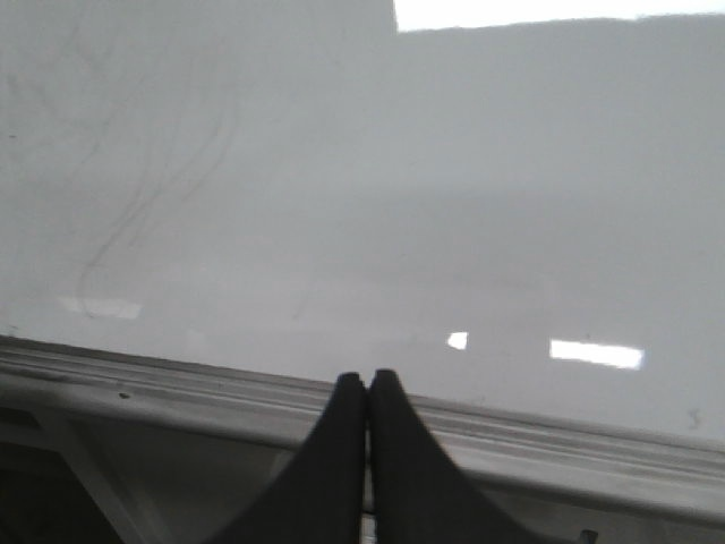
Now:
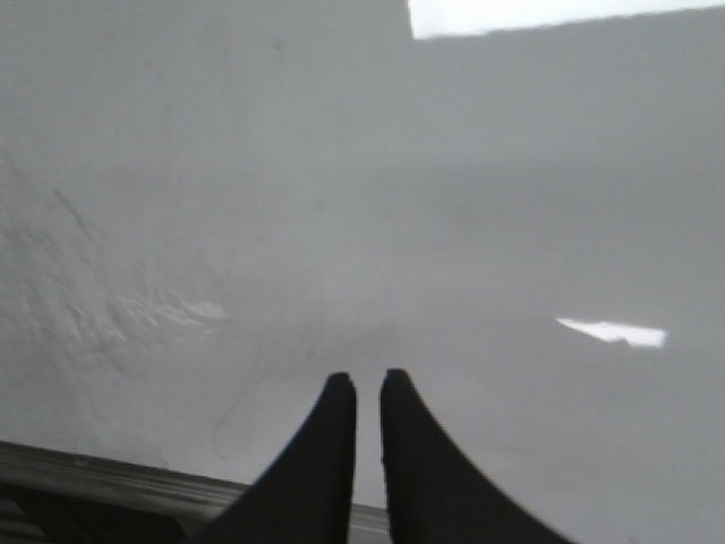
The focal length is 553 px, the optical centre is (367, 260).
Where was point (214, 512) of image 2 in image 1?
[74, 394]
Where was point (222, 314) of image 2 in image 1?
[103, 119]
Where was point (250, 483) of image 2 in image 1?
[131, 354]
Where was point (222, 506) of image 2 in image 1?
[87, 384]
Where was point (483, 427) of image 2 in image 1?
[464, 261]
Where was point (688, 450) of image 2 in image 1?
out of view
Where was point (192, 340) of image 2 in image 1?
[58, 156]
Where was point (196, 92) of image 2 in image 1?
out of view
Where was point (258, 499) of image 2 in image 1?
on the gripper
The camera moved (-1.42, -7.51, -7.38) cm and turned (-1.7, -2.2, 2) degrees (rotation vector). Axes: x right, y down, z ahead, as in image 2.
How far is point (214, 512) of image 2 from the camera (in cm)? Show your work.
In image 1: (74, 394)
Lens distortion: small
Without the rotation = (74, 394) rotated by (1.7, 2.2, -2) degrees = (107, 384)
Parallax in y = 384 − 512 = -128 px
Pixels from centre = 384 − 260 = 124 px
Depth = (focal length × move down − pixels from centre × move ahead) / parallax = (553 × (-7.51) − 124 × (-7.38)) / (-128) = (-4153.03 − (-915.12)) / (-128) = -3237.91 / (-128) = 25.3 cm
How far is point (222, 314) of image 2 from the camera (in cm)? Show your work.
In image 1: (103, 119)
Lens distortion: small
Without the rotation = (103, 119) rotated by (1.7, 2.2, -2) degrees = (122, 113)
Parallax in y = 113 − 314 = -201 px
Pixels from centre = 113 − 260 = -147 px
Depth = (focal length × move down − pixels from centre × move ahead) / parallax = (553 × (-7.51) − (-147) × (-7.38)) / (-201) = (-4153.03 − 1084.86) / (-201) = -5237.89 / (-201) = 26.1 cm
